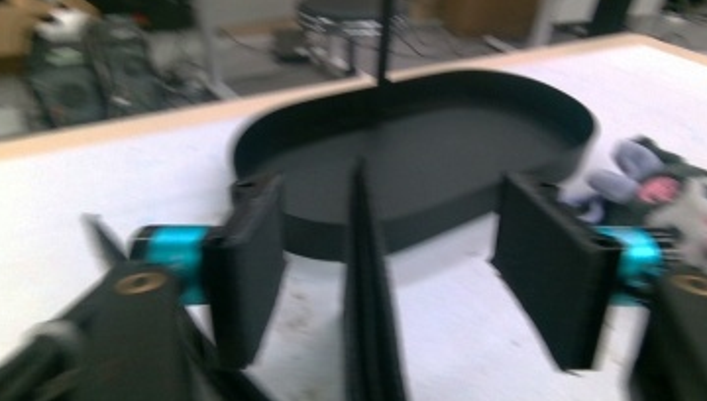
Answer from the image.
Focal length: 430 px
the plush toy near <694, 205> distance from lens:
8.7 in
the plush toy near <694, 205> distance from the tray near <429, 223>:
5.4 in
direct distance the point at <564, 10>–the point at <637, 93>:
73.9 in
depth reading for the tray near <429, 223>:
10.0 in
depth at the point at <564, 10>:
79.6 in
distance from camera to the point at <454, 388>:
7.6 in
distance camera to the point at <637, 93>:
18.4 in
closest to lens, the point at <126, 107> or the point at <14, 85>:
the point at <126, 107>
